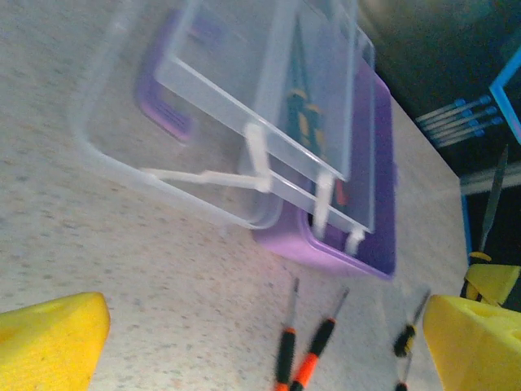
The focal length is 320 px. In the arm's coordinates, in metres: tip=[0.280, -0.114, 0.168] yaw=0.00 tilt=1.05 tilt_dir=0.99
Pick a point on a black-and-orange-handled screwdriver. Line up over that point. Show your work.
Black-and-orange-handled screwdriver: at (286, 348)
Going straight down, the gripper lands at: (97, 307)
Error right in the picture ≈ 0.166 m
Error up in the picture ≈ -0.034 m
Picture right, in the arm's axes = (cos(yaw), sin(yaw)) = (cos(0.00), sin(0.00)) = (1.000, 0.000)
Picture up, in the arm's axes = (-sin(yaw), cos(yaw)) = (0.000, 1.000)
Move = error right × picture right + error up × picture up = 0.166 × (1.000, 0.000) + (-0.034) × (0.000, 1.000) = (0.166, -0.034) m
Goal = tip + move = (0.280, -0.114) + (0.166, -0.034) = (0.446, -0.148) m
Length of the move = √(0.166² + (-0.034)²) = 0.169 m
Lined up already (within 0.02 m)? 0.169 ≥ 0.02, so no
